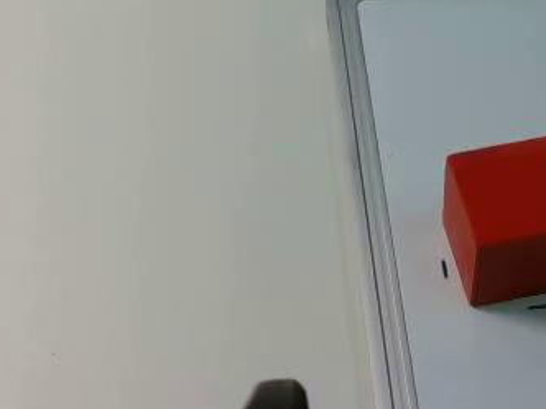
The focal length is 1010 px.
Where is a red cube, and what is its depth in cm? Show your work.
Pixel: (517, 219)
Opposite edges: (502, 145), (533, 294)
Size in the image = √((533 - 502)² + (294 - 145)²) = 152 px
True size ≈ 6.6 cm
Depth = focal length × true size / size in the image = 1010 × 6.6 / 152 = 43.9 cm
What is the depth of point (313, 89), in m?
0.532
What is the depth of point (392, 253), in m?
0.457
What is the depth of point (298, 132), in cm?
51.2
